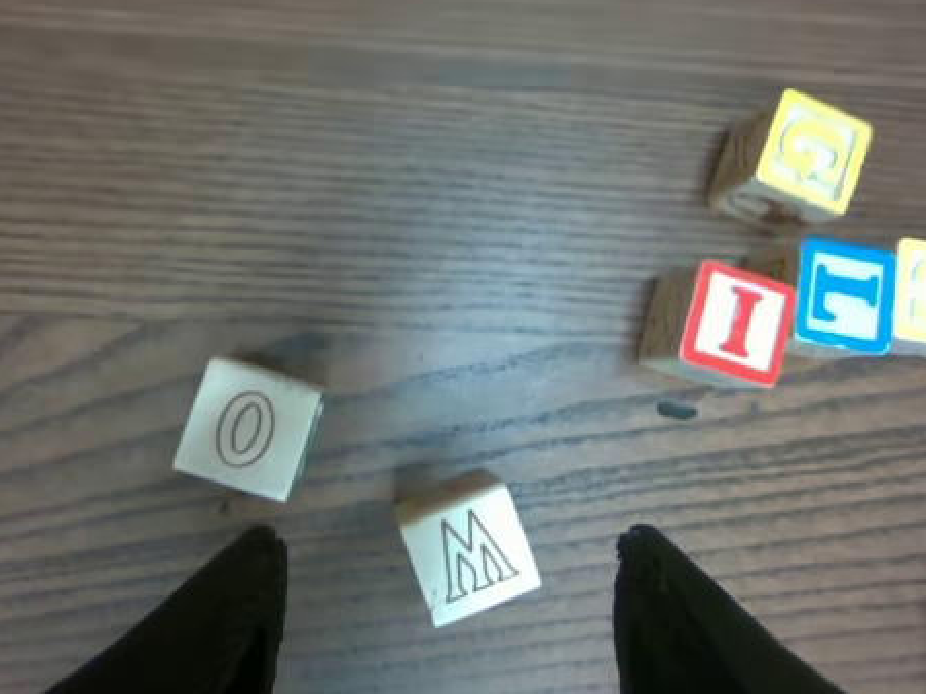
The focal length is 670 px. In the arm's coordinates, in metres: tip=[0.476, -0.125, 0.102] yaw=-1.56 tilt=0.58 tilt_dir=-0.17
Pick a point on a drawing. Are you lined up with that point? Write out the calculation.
Drawing: pixel (245, 426)
Spot straight below the gripper: (397, 476)
Offset right in the picture ~ -0.040 m
Offset up in the picture ~ 0.016 m
Picture right, in the arm's axes = (cos(yaw), sin(yaw)) = (cos(-1.56), sin(-1.56)) = (0.011, -1.000)
Picture up, in the arm's axes = (-sin(yaw), cos(yaw)) = (1.000, 0.011)
Move = offset right * picture right + offset up * picture up = -0.040 * (0.011, -1.000) + 0.016 * (1.000, 0.011) = (0.016, 0.040) m
New position = tip + move = (0.476, -0.125) + (0.016, 0.040) = (0.492, -0.085) m
Length of the move = sqrt(0.016**2 + 0.040**2) = 0.043 m
Lined up (within 0.02 m)? 0.043 >= 0.02, so no
